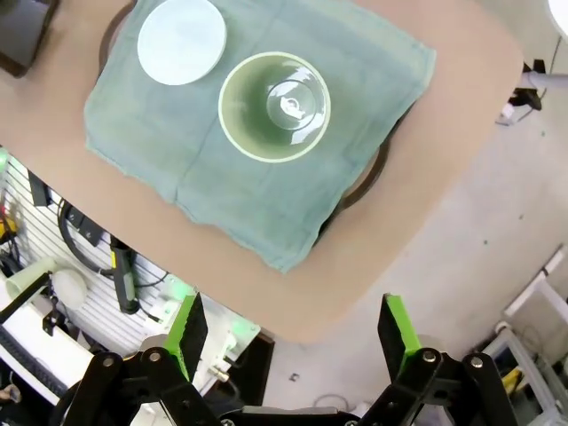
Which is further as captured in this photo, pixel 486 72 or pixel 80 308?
pixel 80 308

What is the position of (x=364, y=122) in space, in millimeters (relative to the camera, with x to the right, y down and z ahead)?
(97, -125, 381)

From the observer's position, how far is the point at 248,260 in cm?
48.2

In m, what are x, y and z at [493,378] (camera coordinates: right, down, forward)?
(0.064, 0.048, 0.076)

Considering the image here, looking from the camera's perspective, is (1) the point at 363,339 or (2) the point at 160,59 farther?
(1) the point at 363,339

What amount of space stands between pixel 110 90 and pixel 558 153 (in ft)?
5.657

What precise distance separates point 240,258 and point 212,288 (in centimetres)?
8.0

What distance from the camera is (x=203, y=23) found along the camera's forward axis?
312mm

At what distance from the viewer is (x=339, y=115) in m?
0.383

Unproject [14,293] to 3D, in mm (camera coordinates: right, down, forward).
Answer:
(-689, 180, 594)

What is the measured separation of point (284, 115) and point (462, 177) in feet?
3.744

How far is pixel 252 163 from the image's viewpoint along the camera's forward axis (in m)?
0.418

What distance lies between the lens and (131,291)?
2.212ft

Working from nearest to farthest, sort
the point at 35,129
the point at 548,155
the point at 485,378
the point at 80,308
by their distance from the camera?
the point at 485,378
the point at 35,129
the point at 80,308
the point at 548,155

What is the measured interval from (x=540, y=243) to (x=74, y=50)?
1.924 meters

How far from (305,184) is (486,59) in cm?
31.0

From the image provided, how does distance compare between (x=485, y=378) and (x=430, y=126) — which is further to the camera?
(x=430, y=126)

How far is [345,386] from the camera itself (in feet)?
5.772

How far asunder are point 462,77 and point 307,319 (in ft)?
1.423

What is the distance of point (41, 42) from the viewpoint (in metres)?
0.380

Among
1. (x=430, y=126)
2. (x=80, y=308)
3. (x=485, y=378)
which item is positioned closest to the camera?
(x=485, y=378)

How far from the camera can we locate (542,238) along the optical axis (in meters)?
1.280

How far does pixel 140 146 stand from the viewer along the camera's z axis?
41.1 centimetres
